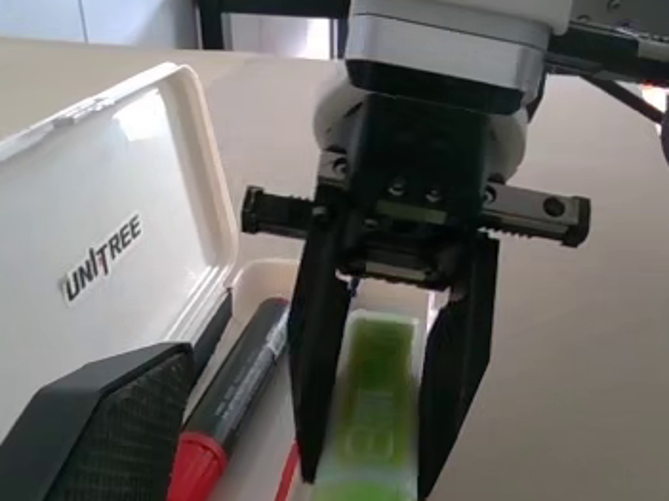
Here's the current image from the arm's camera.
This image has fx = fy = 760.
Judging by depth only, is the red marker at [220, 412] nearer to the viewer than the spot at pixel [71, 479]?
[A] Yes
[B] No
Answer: [B]
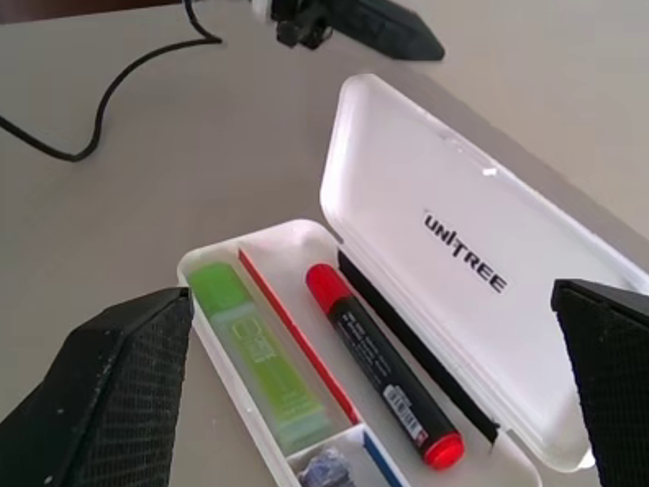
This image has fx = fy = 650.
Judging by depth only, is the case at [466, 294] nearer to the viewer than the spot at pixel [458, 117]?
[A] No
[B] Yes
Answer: [B]
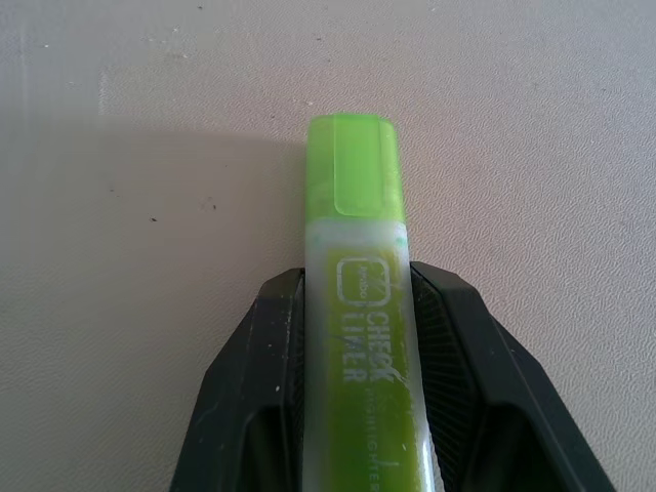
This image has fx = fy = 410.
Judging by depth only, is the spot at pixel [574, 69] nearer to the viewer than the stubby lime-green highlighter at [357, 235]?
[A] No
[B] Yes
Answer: [A]
